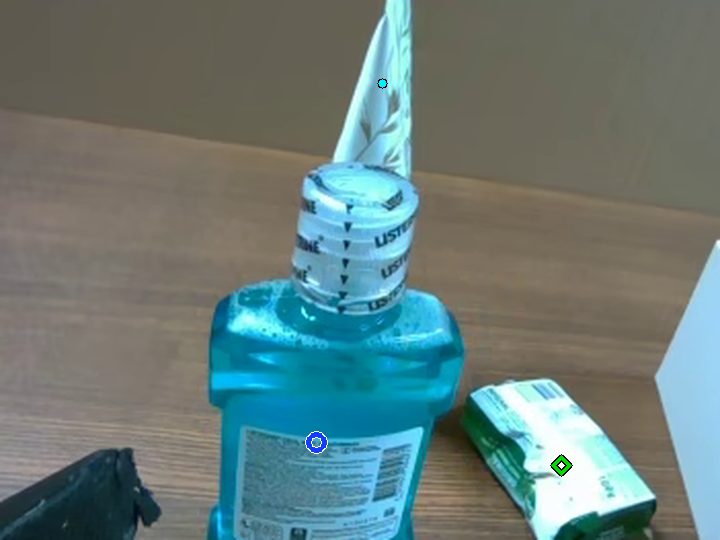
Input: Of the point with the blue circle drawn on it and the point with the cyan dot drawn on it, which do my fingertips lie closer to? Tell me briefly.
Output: Looks like the point with the blue circle drawn on it.
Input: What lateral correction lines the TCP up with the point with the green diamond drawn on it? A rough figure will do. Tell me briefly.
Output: Approximately 5 cm to the right.
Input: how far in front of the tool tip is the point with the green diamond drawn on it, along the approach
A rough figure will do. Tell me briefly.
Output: Looks like 15 cm.
